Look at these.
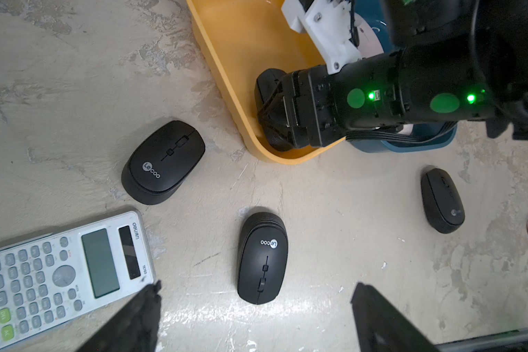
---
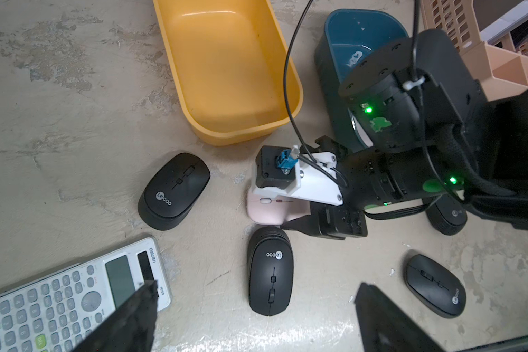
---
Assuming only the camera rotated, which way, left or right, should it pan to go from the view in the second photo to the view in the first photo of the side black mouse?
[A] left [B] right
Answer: A
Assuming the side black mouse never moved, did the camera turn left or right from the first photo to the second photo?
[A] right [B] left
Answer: A
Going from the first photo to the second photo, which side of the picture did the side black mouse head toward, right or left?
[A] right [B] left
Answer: B
